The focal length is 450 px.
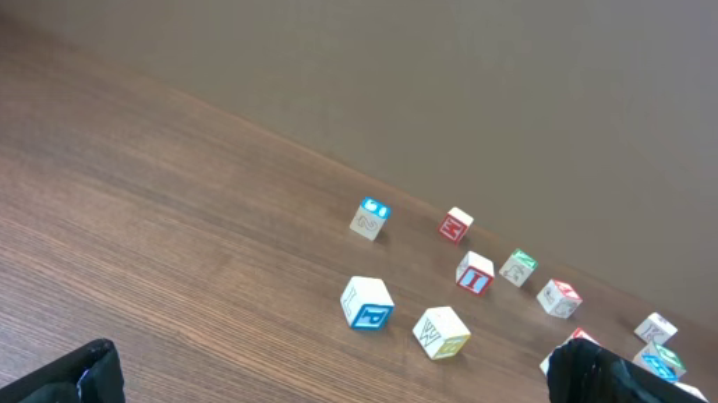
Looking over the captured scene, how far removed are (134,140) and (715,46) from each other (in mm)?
648

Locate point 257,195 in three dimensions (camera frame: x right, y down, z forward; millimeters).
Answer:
(-107, -6, 471)

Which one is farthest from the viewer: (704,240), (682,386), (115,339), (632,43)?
(704,240)

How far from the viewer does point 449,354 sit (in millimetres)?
382

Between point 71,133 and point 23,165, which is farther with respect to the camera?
point 71,133

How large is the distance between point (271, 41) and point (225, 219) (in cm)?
26.6

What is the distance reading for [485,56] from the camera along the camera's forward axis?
21.61 inches

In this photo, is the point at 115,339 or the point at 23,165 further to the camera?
the point at 23,165

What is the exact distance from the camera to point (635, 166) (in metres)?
0.591

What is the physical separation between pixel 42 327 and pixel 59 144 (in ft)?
0.697

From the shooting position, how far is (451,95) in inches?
22.64

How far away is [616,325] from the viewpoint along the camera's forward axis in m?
0.573

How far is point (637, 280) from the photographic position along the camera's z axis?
669 mm

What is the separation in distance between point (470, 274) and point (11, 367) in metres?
0.394

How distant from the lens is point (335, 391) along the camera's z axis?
30.8cm

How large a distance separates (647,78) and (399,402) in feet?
1.569

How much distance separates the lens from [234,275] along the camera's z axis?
1.179ft

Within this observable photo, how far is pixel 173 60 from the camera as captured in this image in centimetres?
59.1

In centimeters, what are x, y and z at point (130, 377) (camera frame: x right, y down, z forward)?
(-13.2, 10.1, 25.4)

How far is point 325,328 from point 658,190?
0.501 m

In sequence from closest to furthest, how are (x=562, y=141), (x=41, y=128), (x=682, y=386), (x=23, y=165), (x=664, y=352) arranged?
(x=23, y=165) < (x=41, y=128) < (x=682, y=386) < (x=664, y=352) < (x=562, y=141)

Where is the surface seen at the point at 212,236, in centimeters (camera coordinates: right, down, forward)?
(-12.7, 3.0, 38.8)

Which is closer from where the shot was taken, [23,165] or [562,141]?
[23,165]
